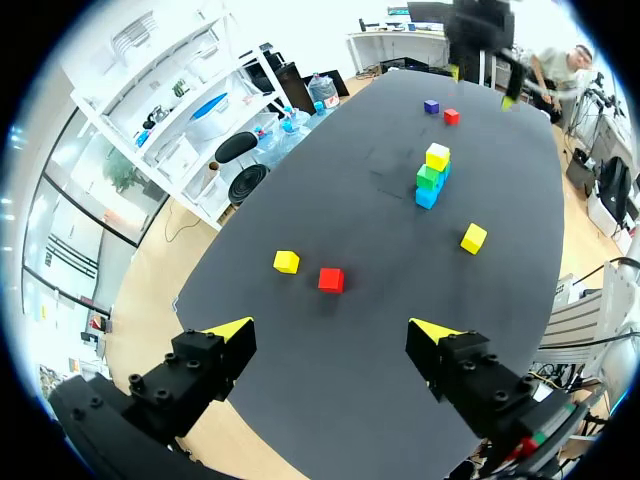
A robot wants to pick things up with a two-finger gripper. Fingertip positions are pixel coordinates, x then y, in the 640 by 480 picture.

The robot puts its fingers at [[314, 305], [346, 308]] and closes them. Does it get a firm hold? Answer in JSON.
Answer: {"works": false, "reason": "misses"}

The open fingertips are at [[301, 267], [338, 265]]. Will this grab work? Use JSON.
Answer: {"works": false, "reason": "slips"}

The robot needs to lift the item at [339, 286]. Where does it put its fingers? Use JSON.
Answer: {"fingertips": [[312, 282], [357, 279]]}

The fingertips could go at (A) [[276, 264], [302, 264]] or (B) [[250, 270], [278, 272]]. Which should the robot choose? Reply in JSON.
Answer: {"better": "A", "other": "finger_hits_object"}

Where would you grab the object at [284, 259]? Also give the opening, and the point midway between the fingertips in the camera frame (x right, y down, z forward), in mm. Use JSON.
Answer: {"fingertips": [[273, 280], [306, 247]], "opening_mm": 82, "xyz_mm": [-71, 35, 365]}

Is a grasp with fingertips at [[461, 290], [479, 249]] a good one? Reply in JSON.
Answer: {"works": false, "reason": "finger_hits_object"}

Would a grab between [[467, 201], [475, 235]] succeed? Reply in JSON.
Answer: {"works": false, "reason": "finger_hits_object"}

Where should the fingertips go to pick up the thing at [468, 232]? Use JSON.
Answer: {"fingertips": [[458, 233], [484, 250]]}

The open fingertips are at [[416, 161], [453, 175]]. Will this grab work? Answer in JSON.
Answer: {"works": true}

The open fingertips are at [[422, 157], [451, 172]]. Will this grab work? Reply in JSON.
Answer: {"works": true}

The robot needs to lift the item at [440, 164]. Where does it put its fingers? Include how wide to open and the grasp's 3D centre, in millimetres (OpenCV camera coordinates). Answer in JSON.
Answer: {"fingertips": [[421, 159], [450, 172]], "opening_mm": 55, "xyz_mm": [174, -129, 297]}

